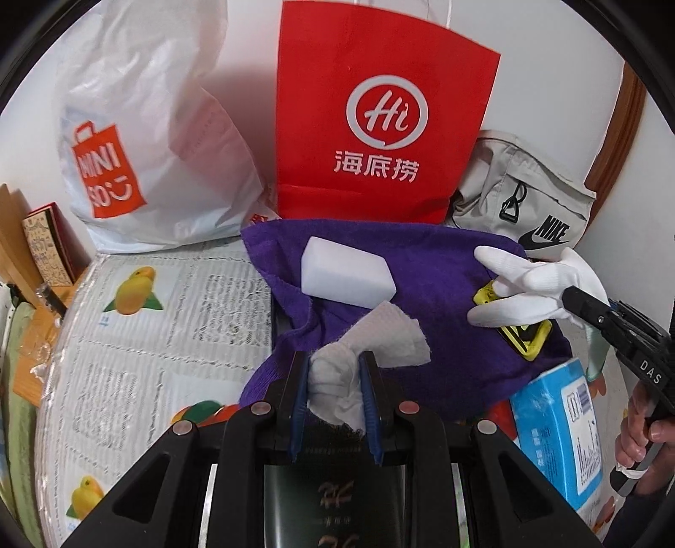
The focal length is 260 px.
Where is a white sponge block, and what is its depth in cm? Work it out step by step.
Location: (348, 273)
Edge pixels: (301, 263), (395, 287)
Span in pixels = √((395 - 301)² + (287 - 263)²) = 97 px
Physical span ≈ 8.8 cm
Distance from the camera = focal length × physical span / span in pixels = 260 × 8.8 / 97 = 23.6 cm
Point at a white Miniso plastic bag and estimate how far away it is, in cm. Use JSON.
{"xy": [139, 138], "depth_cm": 13.3}
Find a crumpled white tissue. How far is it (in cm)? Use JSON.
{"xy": [392, 338], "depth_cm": 13.9}
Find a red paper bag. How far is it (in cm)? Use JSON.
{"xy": [380, 113], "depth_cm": 21.3}
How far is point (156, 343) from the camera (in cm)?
19.9
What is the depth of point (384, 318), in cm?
14.8
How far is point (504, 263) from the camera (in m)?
0.18
